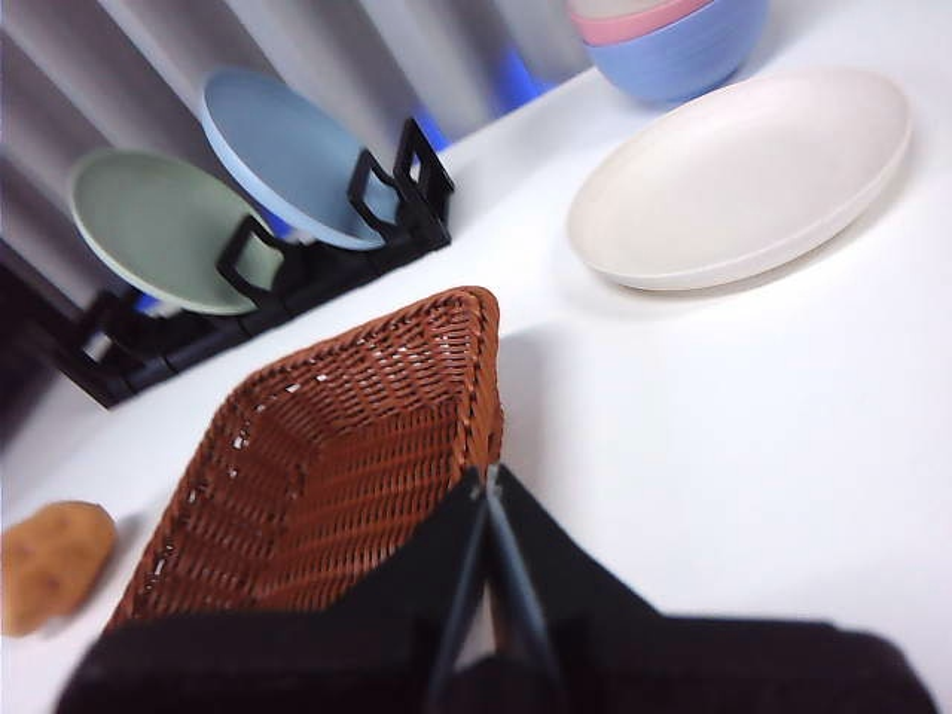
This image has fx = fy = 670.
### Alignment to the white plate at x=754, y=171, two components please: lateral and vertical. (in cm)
Right: 17 centimetres and up: 3 centimetres

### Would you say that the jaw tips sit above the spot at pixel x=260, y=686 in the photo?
Yes

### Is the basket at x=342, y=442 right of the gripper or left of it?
Left

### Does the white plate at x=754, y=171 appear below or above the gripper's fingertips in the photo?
Above

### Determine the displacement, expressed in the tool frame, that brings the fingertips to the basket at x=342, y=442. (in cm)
Left: 9 centimetres, down: 13 centimetres and forward: 26 centimetres

